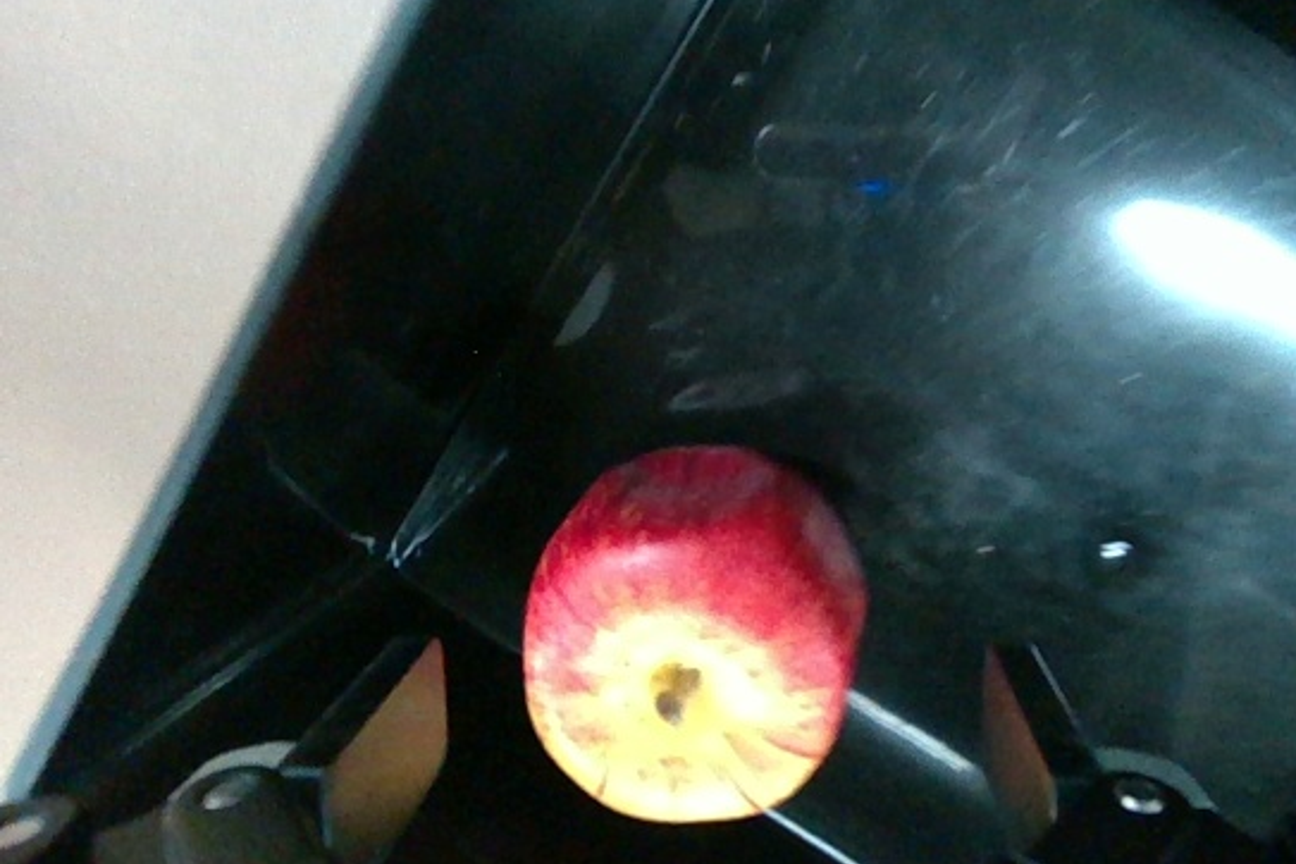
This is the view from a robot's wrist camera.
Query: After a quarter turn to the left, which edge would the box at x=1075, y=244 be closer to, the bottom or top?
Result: top
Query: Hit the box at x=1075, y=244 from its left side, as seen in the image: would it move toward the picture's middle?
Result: no
